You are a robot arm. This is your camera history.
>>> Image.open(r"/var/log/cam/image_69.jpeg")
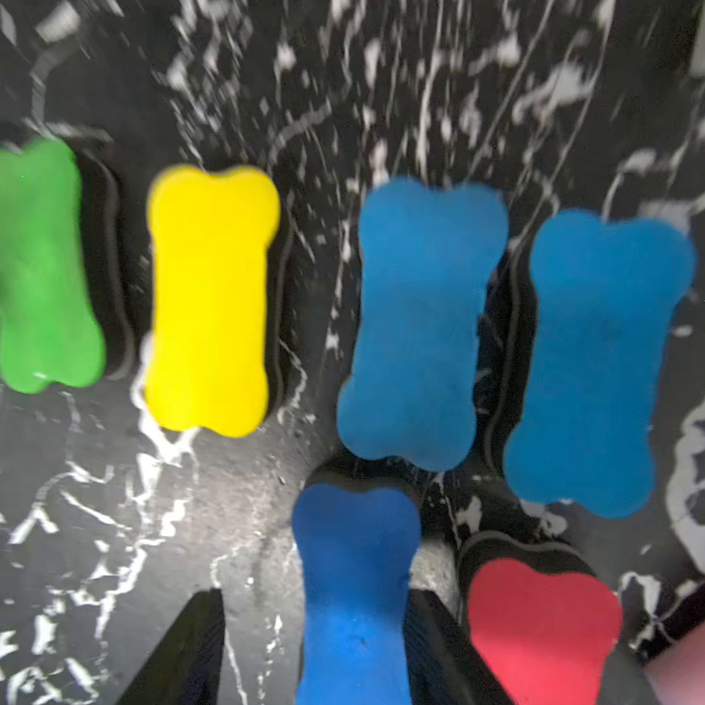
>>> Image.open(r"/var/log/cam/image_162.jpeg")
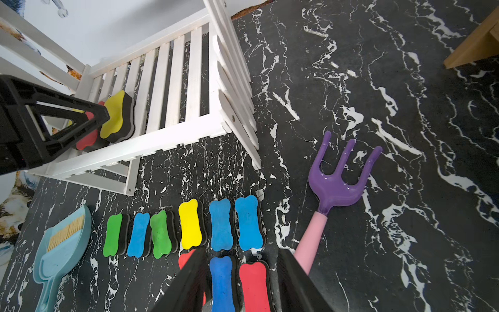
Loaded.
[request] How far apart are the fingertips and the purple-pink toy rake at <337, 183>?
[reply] 20.3 centimetres
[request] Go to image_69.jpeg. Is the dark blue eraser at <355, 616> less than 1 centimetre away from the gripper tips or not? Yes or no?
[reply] no
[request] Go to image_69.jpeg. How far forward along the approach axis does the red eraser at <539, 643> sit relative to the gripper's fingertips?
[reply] 1.2 centimetres
